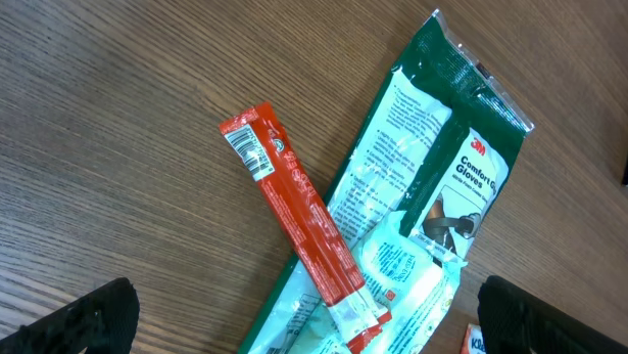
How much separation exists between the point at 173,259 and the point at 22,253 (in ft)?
0.23

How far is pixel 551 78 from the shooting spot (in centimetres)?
29.0

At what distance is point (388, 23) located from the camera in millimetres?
225

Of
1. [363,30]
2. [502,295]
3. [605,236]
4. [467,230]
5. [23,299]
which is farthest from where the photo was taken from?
[605,236]

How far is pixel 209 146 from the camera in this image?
189 mm

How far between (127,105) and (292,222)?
108 mm

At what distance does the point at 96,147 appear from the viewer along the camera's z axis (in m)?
0.17

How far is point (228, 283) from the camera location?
201mm

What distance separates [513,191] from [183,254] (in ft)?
0.88

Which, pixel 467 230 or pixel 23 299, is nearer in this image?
pixel 23 299

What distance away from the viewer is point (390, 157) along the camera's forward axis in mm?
222

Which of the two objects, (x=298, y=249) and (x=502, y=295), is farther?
(x=298, y=249)

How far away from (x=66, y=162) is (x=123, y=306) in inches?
4.73

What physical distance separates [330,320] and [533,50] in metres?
0.27

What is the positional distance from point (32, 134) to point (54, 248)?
5.8cm

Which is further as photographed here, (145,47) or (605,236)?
(605,236)

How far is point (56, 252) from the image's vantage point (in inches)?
6.57

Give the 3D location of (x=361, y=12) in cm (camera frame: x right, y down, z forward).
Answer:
(3.1, -10.7, 21.7)

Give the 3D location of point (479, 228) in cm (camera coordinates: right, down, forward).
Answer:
(13.8, 4.3, 27.6)

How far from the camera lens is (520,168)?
28.6 centimetres

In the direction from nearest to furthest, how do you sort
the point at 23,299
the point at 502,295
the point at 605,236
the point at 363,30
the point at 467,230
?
the point at 502,295, the point at 23,299, the point at 363,30, the point at 467,230, the point at 605,236

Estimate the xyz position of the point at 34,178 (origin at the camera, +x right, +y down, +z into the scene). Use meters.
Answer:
(-0.138, 0.001, 0.160)

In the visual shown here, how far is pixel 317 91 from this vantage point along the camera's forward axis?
0.21 m
